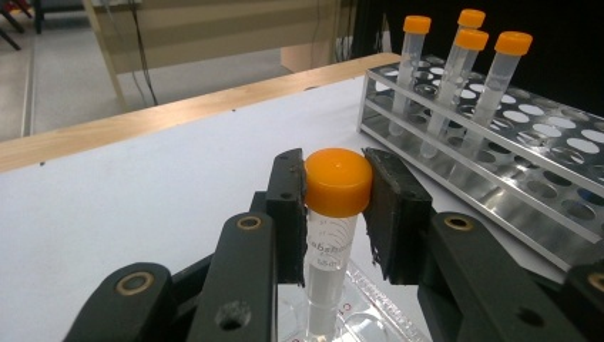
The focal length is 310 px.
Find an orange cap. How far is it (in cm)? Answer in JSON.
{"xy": [338, 168], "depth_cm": 8.2}
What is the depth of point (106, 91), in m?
1.957
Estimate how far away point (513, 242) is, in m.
0.235
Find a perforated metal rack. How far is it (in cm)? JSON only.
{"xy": [529, 178], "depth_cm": 22.4}
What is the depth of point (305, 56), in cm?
192.5
